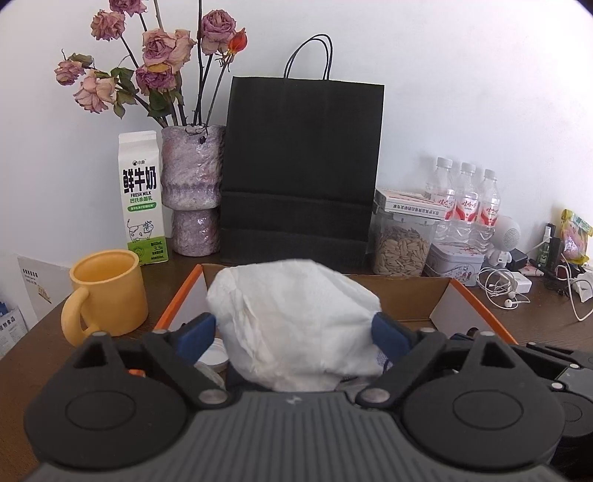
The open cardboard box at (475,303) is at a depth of 26.9 cm.
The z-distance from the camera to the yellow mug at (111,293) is 25.4 cm.
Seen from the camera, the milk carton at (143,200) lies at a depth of 41.0 cm.
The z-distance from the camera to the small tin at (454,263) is 44.4 cm.
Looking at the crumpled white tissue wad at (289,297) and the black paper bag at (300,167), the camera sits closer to the crumpled white tissue wad.
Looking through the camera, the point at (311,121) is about 40.8 cm away.
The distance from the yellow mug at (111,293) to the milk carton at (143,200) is 20.9 cm.
